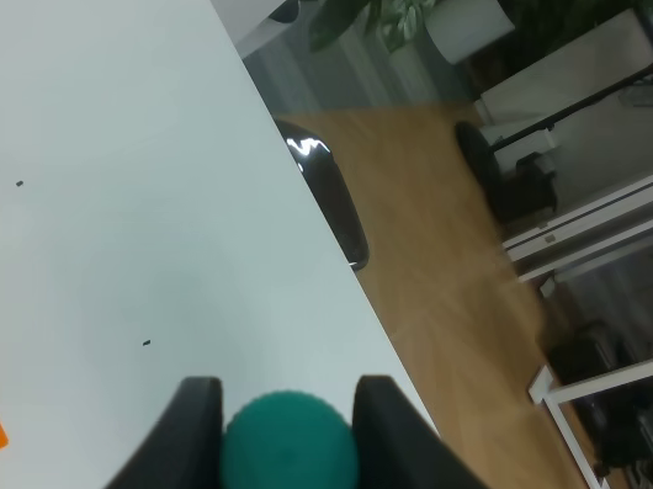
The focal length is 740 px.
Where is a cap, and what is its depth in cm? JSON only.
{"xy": [290, 450], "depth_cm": 10.4}
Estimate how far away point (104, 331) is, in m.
0.396
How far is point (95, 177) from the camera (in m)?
0.438
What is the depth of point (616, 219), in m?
3.766
